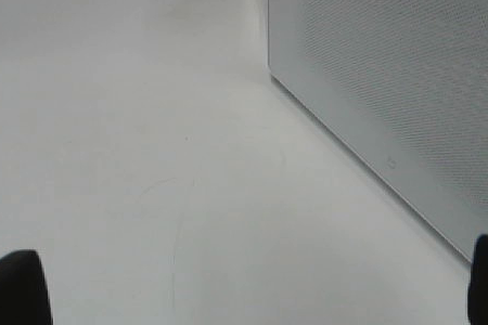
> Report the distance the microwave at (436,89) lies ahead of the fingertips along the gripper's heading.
242 mm.
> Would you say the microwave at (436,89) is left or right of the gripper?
Right.
